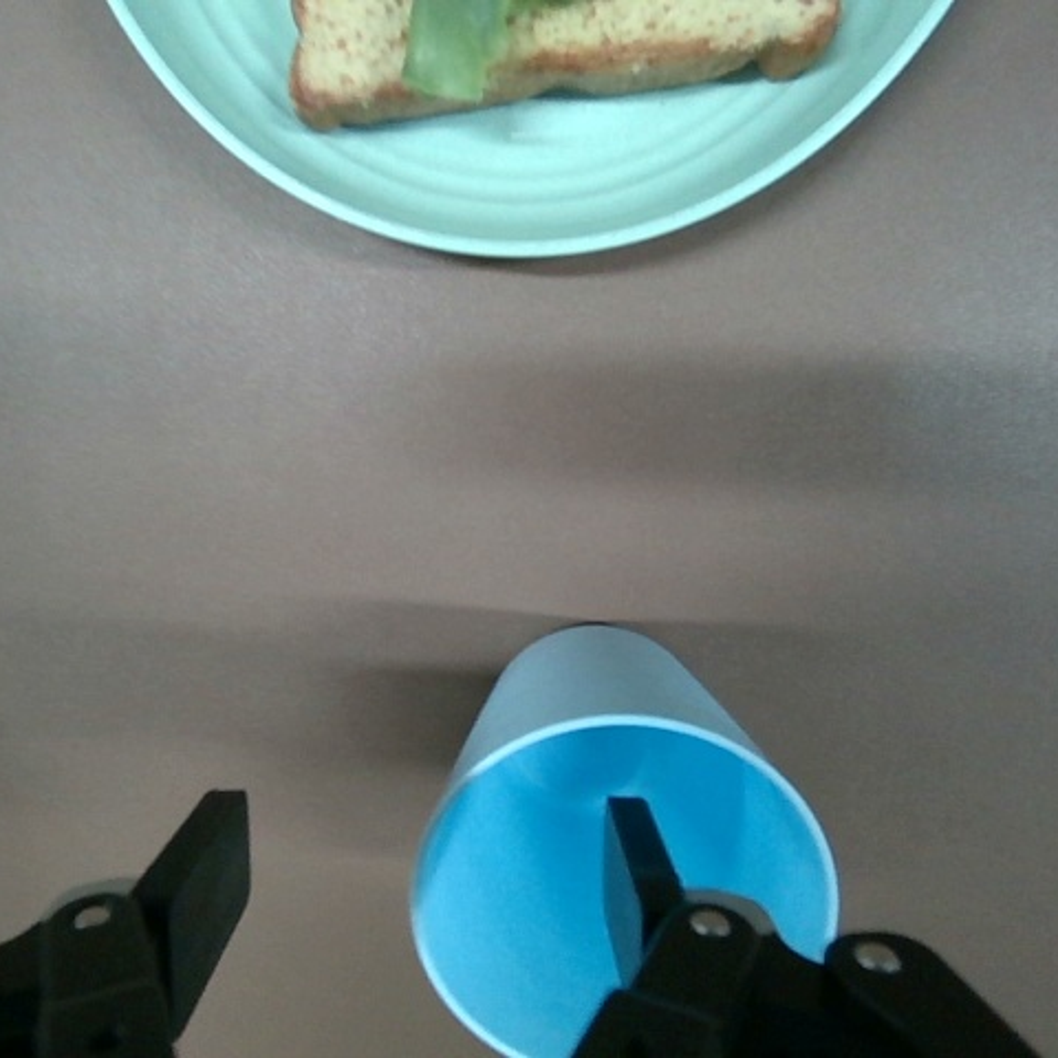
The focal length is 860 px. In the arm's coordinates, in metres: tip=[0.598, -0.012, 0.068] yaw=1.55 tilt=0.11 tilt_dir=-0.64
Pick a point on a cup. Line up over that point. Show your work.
Cup: pixel (596, 717)
Where the gripper would land: (425, 861)
Gap right in the picture ~ 0.032 m
Gap up in the picture ~ 0.033 m
Picture right, in the arm's axes = (cos(yaw), sin(yaw)) = (cos(1.55), sin(1.55)) = (0.021, 1.000)
Picture up, in the arm's axes = (-sin(yaw), cos(yaw)) = (-1.000, 0.021)
Move = gap right * picture right + gap up * picture up = 0.032 * (0.021, 1.000) + 0.033 * (-1.000, 0.021) = (-0.032, 0.033) m
Target = tip + move = (0.598, -0.012) + (-0.032, 0.033) = (0.566, 0.021) m
Length of the move = sqrt((-0.032)**2 + 0.033**2) = 0.046 m
Lined up before the move (within 0.02 m)? 0.046 >= 0.02, so no
